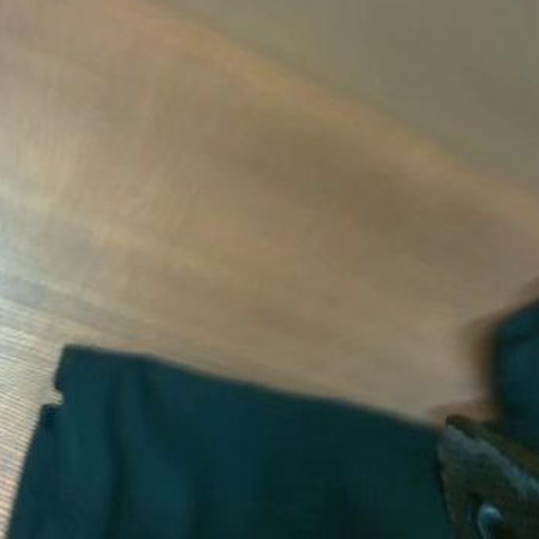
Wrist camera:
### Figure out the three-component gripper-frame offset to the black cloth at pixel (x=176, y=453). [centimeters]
Move 1.2 cm left, 13.9 cm down and 12.6 cm forward.

